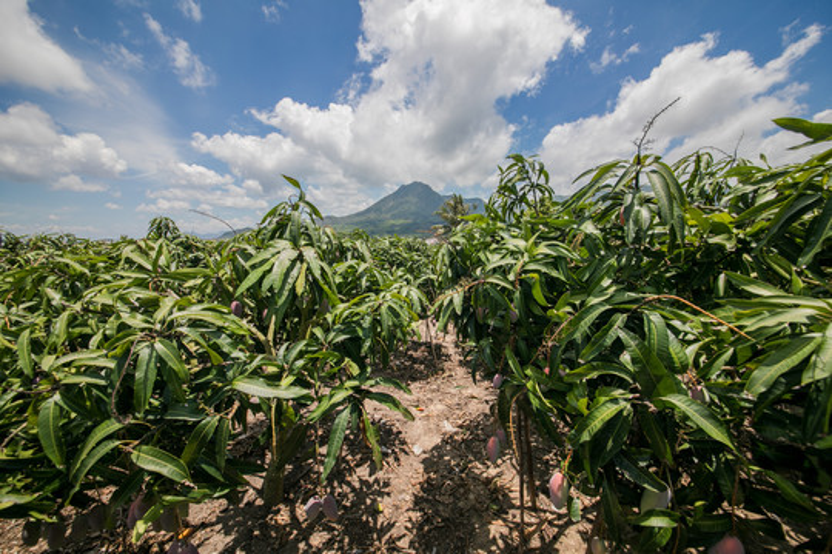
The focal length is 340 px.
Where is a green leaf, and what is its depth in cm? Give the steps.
Pixel: (336, 440)
Edge pixels: (322, 482), (347, 407)
Span in pixels = √((347 − 322)² + (482 − 407)²) = 79 px
Actual span ≈ 19.0 cm
Distance = focal length × actual span ÷ span in pixels = 340 × 19.0 ÷ 79 = 81.8 cm
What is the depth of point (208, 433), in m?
0.811
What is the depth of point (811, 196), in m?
0.802
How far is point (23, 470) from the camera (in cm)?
81.0
